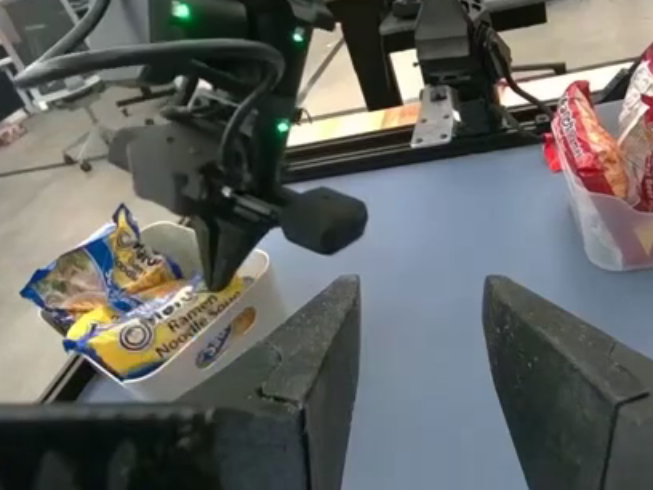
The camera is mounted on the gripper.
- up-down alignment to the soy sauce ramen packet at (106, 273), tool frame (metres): 0.157 down
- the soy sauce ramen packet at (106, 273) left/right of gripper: left
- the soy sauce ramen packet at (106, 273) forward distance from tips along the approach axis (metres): 0.314
